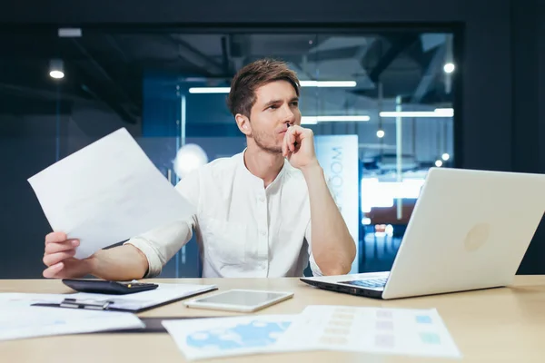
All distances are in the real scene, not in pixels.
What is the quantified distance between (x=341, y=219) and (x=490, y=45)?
260 cm

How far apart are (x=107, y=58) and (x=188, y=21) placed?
67 centimetres

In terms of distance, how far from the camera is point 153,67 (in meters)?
3.90

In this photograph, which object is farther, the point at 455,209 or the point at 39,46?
the point at 39,46

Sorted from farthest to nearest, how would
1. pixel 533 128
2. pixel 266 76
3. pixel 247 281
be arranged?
pixel 533 128 → pixel 266 76 → pixel 247 281

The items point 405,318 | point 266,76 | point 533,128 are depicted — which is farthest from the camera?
point 533,128

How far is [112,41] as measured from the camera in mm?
3824

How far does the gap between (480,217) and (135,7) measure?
322cm

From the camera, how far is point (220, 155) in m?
3.87

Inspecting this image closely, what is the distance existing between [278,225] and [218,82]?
7.32ft

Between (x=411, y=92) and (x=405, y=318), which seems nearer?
(x=405, y=318)

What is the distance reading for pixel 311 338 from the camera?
0.72 metres

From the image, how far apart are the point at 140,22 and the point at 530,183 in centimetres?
316

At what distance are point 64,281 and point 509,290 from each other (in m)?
0.99

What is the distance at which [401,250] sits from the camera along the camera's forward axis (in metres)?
0.96

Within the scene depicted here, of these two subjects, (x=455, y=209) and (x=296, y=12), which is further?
(x=296, y=12)

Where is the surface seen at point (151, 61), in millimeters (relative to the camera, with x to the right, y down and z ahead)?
(-884, -878, 3891)

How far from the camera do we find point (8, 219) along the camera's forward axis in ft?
12.8

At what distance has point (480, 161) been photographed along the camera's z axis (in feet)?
12.0

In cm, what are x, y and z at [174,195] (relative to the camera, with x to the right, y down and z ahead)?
(-19, 3, 104)

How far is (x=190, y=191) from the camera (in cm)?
194

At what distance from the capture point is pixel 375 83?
3.89 meters

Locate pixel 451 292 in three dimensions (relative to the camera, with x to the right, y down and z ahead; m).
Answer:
(0.39, 0.24, 1.16)
